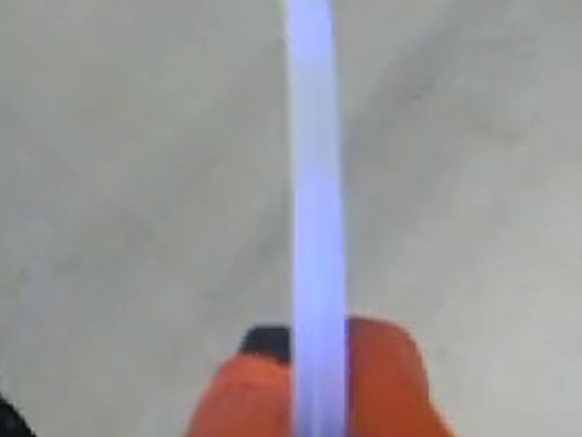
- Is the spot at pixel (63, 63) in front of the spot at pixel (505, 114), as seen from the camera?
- No.
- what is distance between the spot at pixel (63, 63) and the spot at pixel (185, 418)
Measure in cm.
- 25.5 cm.
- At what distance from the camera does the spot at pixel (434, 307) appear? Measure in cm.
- 43.8 cm.
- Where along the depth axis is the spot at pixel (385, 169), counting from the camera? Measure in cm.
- 48.3 cm.
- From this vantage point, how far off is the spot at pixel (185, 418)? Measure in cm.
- 47.0 cm.
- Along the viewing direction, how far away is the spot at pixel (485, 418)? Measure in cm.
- 40.5 cm.
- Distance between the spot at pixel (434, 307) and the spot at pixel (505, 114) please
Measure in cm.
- 9.2 cm.
